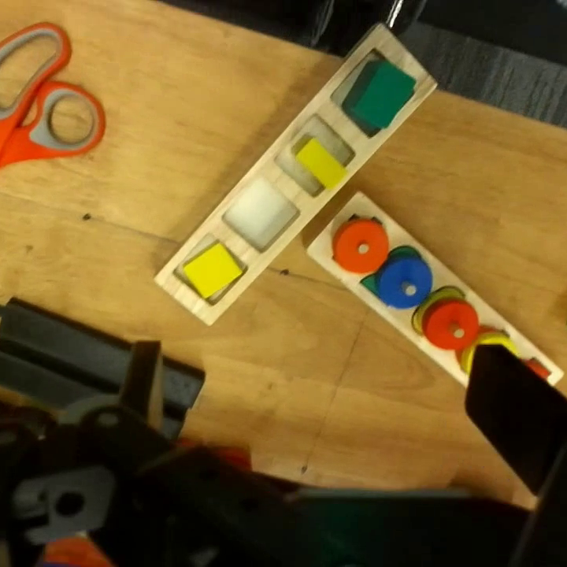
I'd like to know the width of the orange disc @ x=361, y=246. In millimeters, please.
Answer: 38 millimeters
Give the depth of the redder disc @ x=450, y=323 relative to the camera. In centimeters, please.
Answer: 40 centimeters
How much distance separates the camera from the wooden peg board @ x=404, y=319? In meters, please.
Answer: 0.41 meters
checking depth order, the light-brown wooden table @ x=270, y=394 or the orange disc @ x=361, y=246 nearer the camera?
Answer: the orange disc
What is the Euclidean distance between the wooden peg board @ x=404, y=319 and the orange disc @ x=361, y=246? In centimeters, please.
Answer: 7 centimeters
